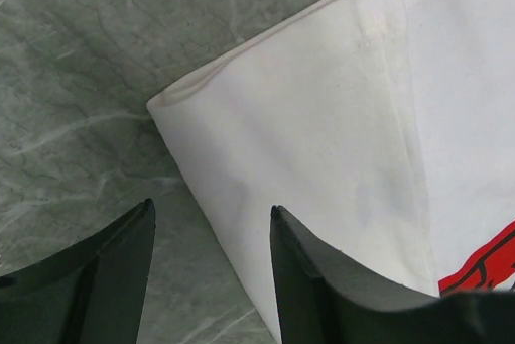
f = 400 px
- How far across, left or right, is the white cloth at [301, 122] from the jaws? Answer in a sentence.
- That's 1.6in right.
